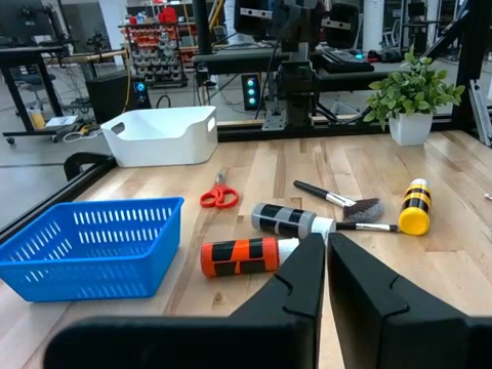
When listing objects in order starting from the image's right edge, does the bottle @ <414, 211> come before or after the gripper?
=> before
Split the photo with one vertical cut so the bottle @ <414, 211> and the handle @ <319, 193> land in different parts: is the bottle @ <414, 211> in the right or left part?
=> right
